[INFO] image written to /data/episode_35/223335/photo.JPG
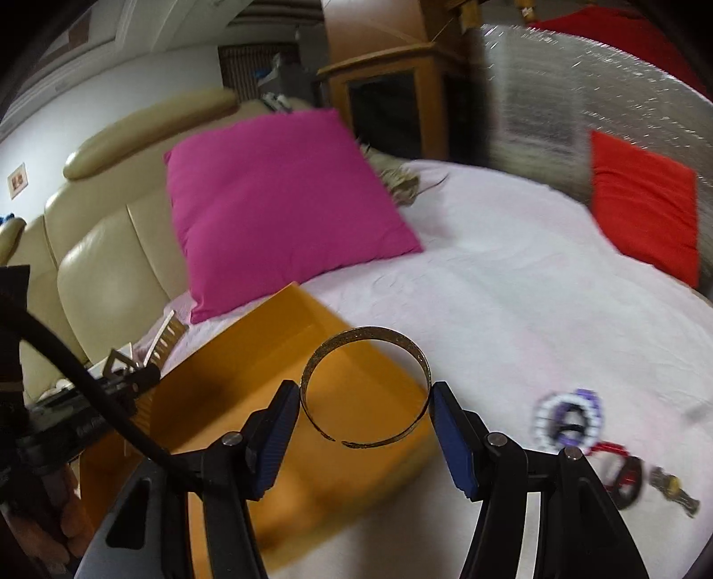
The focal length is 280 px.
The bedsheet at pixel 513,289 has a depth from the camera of 32.6cm.
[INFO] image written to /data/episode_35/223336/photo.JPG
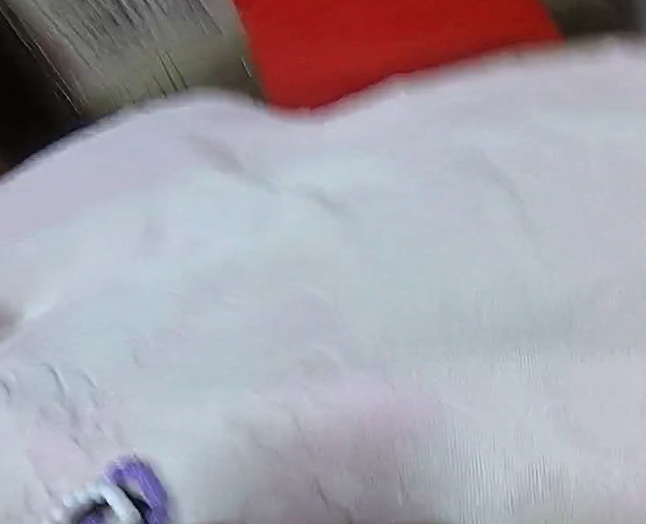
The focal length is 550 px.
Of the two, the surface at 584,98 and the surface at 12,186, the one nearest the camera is the surface at 584,98.
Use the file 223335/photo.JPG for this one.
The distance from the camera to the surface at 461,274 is 36.2cm.
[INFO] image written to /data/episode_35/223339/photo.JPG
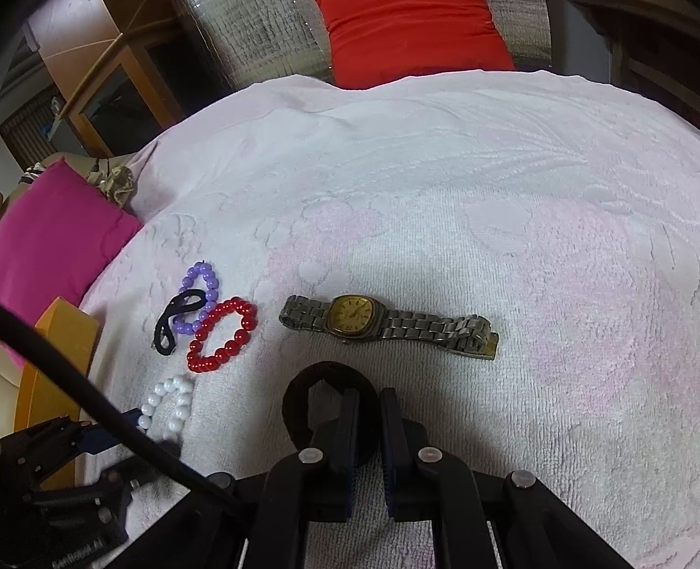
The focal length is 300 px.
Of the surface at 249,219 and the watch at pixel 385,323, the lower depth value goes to the watch at pixel 385,323.
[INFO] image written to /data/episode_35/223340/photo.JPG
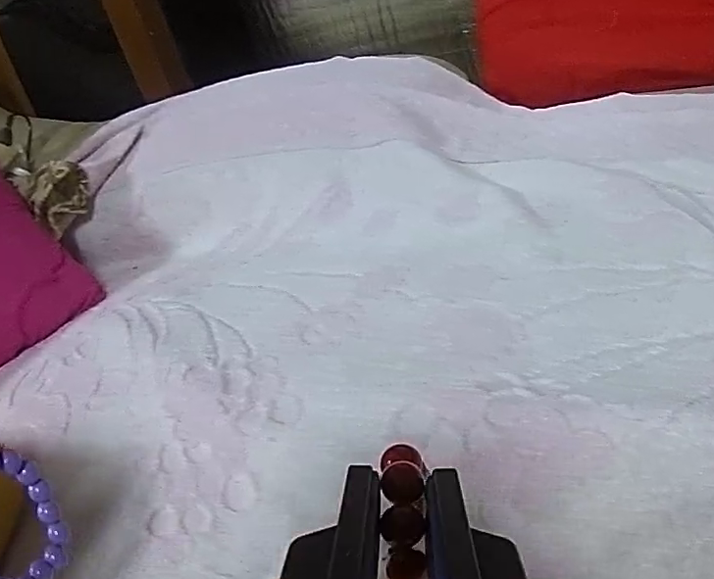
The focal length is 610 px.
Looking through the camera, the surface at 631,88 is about 59.8cm away.
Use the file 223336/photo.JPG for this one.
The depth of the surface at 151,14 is 86.8cm.
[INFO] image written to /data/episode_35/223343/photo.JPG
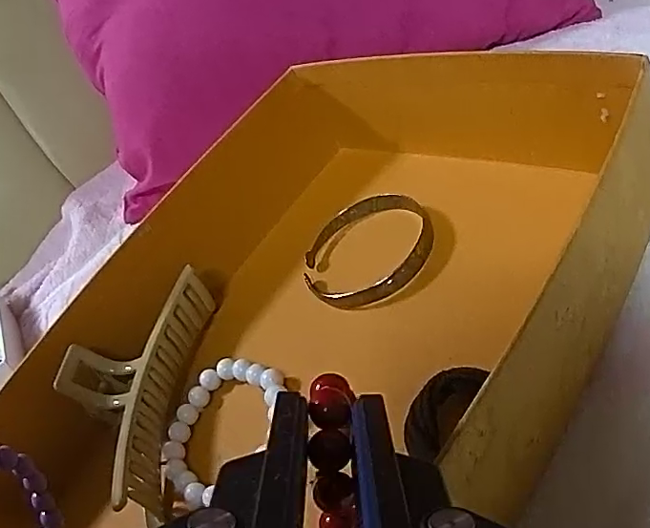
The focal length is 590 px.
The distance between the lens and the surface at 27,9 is 46.4cm.
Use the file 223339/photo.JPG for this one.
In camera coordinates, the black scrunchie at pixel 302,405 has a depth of 12.3cm.
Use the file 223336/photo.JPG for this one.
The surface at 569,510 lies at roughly 16.0cm from the camera.
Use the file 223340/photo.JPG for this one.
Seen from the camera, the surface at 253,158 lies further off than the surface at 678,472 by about 36.3cm.
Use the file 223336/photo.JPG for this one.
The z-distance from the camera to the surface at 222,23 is 87.6cm.
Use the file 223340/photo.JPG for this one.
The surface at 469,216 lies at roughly 40.9cm from the camera.
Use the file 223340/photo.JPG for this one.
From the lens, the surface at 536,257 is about 34.9cm away.
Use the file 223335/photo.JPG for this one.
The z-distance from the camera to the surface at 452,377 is 24.0cm.
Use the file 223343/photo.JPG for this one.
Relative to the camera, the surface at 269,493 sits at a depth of 9.0cm.
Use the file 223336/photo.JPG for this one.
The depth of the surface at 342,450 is 21.2cm.
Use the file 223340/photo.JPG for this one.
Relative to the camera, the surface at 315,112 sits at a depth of 56.9cm.
